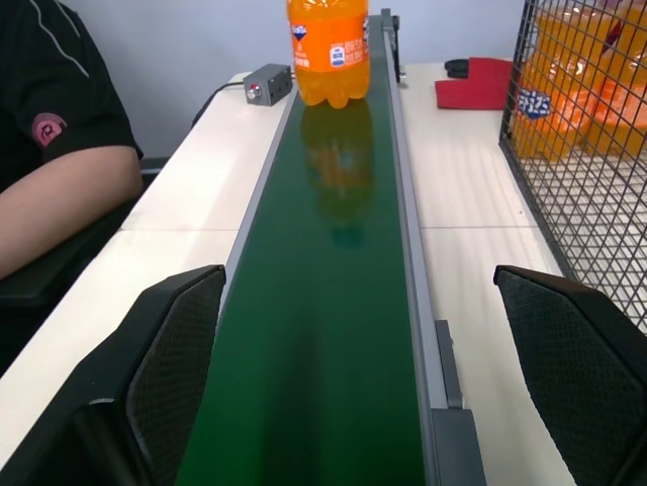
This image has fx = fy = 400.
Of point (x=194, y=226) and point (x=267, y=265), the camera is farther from point (x=194, y=226).
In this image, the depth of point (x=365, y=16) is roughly 11.9 inches.
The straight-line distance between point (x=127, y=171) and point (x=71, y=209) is 3.8 inches.
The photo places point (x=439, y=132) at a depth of 16.8 inches.
